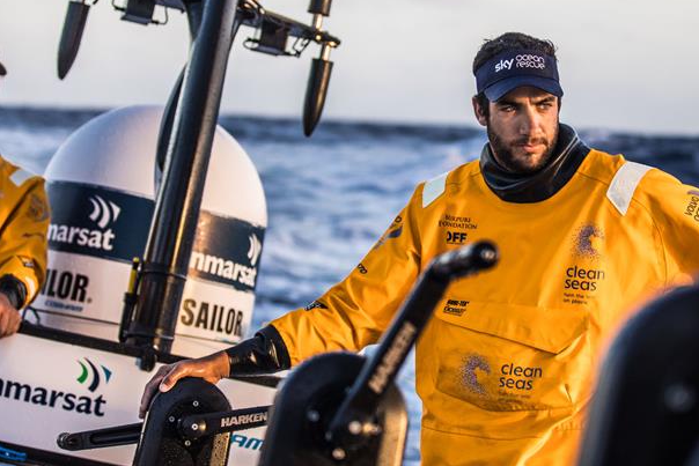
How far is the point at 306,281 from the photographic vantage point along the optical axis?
15.0 metres

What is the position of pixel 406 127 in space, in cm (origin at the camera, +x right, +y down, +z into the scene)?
(72, -133, 1744)

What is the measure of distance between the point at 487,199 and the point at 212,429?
98cm

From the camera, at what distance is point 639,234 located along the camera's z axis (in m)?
3.57

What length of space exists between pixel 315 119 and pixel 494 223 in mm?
3639

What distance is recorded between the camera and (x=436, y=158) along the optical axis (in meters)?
16.6

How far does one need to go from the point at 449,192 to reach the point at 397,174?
503 inches

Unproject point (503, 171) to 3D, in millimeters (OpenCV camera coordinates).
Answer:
(419, -166, 3757)

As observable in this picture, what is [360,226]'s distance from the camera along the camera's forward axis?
1573 centimetres

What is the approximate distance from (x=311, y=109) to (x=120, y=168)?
1091 millimetres

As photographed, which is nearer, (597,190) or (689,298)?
(689,298)

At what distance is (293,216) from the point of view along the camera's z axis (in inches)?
632

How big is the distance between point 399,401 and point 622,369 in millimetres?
789

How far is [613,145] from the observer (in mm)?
14489

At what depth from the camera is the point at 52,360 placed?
5.58 meters

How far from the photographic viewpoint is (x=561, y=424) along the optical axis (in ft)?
11.5

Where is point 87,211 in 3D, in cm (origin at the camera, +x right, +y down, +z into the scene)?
(-126, -11, 663)

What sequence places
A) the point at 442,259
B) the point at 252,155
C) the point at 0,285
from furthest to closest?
the point at 252,155 > the point at 0,285 > the point at 442,259

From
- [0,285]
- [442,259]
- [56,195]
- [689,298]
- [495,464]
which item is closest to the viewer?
[689,298]

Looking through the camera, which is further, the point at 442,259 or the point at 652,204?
the point at 652,204

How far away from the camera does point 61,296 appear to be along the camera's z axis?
6.52 metres

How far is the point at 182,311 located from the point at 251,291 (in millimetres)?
479

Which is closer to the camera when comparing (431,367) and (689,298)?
(689,298)
